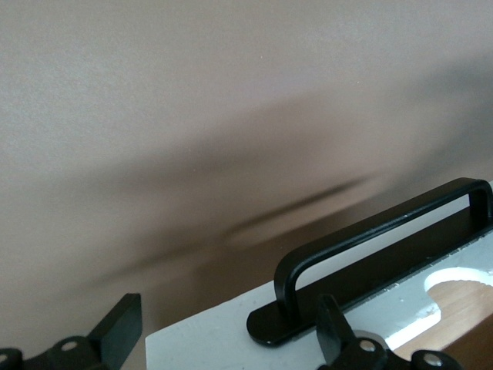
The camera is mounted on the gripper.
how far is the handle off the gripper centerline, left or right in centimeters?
That's 5.9 centimetres to the right.
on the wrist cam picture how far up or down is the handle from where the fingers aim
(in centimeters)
Approximately 2.9 centimetres up.
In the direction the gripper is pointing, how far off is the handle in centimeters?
Close to 0.9 centimetres.
